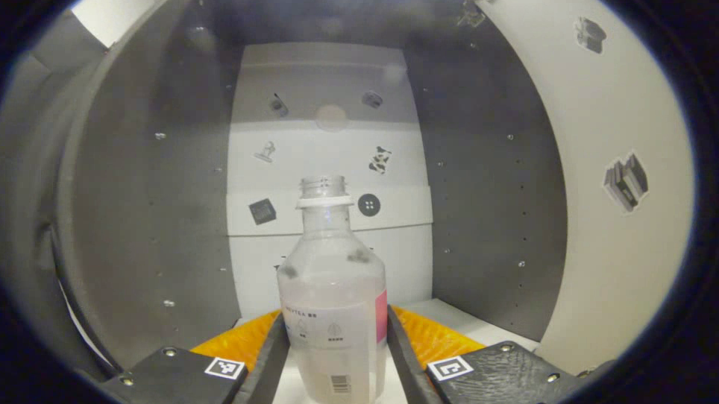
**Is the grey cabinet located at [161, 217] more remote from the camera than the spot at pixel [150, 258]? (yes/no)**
yes

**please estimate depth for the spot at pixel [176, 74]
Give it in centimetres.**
about 15.4 cm

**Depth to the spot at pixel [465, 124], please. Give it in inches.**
about 12.5 in

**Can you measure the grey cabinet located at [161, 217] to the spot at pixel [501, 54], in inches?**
about 16.8 in

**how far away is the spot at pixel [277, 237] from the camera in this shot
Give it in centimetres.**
about 38.4 cm

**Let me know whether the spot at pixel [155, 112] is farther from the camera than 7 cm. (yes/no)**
yes

